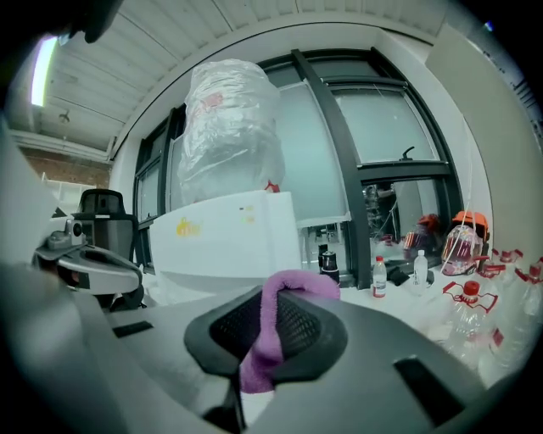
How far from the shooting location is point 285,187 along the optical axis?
80.9 cm

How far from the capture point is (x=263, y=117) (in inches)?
9.38

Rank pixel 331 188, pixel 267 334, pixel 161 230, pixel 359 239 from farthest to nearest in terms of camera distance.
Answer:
pixel 331 188, pixel 359 239, pixel 161 230, pixel 267 334

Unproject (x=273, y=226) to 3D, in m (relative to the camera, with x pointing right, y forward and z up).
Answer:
(0.002, 0.137, -0.005)

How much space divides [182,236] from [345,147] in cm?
88.1

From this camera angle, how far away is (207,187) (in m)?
0.23

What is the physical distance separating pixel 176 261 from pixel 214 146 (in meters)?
0.22

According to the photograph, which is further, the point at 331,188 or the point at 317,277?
the point at 331,188

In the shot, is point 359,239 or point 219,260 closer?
point 219,260

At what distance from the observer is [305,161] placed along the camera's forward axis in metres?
0.78

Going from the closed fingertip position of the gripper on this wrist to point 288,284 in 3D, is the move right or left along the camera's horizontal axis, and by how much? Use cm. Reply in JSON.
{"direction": "right", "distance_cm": 2.0}

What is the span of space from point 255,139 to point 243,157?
0.05 metres

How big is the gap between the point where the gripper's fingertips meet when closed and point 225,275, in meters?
0.07

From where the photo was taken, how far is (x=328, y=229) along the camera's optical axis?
785 millimetres

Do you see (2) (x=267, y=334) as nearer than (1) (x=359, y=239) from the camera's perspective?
Yes

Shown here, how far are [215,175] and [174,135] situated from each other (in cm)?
180.2

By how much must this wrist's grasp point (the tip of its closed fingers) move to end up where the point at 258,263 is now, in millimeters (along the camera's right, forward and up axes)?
(-8, 32, 8)

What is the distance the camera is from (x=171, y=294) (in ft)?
0.68

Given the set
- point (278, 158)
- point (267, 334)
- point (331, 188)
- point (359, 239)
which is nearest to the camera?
point (267, 334)

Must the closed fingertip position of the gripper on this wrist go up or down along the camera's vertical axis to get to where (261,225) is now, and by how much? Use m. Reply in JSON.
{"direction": "up", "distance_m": 0.050}

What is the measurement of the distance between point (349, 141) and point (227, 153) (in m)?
0.79

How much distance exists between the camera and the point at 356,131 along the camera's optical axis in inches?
25.68

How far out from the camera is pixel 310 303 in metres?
0.07

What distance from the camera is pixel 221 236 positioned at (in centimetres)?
15.1

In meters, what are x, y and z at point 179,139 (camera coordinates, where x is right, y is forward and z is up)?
(-1.086, 1.158, 0.979)

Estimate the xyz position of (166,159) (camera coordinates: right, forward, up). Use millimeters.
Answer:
(-1198, 1133, 717)

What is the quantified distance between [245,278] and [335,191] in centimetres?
76.2
